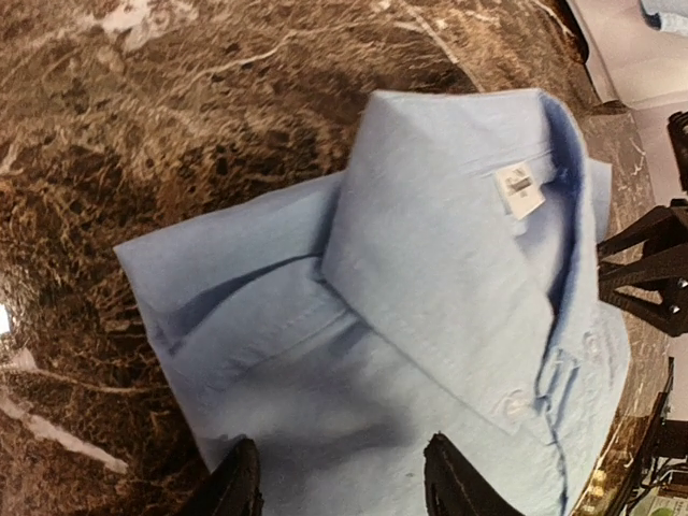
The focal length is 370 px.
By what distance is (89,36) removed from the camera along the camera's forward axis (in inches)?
3.33

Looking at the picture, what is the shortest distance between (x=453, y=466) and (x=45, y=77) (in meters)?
0.15

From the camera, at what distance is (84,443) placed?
3.02 inches

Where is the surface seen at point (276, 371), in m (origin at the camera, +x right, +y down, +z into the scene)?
(-0.016, 0.030, 0.096)

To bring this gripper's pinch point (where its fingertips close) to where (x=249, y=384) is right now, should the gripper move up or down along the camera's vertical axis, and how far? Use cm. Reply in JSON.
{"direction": "up", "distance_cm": 2.1}

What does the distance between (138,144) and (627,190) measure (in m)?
0.48

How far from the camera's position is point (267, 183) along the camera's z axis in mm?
113

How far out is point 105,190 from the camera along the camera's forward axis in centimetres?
8.8

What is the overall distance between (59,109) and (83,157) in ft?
0.06

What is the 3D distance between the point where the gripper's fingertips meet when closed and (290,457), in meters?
0.02

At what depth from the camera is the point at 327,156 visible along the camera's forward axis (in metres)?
0.13

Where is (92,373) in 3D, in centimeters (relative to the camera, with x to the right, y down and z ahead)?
(-6.5, 3.1, 8.1)

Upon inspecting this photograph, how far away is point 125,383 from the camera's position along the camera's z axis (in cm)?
8.6

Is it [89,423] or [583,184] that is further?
[583,184]

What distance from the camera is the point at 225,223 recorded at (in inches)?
3.49

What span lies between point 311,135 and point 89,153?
0.07 metres

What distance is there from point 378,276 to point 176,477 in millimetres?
85

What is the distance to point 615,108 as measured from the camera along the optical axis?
0.37 metres

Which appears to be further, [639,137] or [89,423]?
[639,137]

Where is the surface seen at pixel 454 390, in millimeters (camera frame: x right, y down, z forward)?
(41, 45, 118)

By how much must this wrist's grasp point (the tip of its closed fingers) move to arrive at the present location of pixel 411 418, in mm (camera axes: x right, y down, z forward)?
(22, -2, 18)

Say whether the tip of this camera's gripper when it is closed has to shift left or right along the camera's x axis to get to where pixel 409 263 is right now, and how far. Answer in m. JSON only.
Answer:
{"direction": "right", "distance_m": 0.019}

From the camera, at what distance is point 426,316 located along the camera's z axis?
0.360 ft

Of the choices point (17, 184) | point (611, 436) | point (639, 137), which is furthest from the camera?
point (639, 137)

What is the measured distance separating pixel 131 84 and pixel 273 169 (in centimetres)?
5.4

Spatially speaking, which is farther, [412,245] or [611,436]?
[611,436]

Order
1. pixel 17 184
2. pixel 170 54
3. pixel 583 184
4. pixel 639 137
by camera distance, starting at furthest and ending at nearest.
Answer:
pixel 639 137 → pixel 583 184 → pixel 170 54 → pixel 17 184
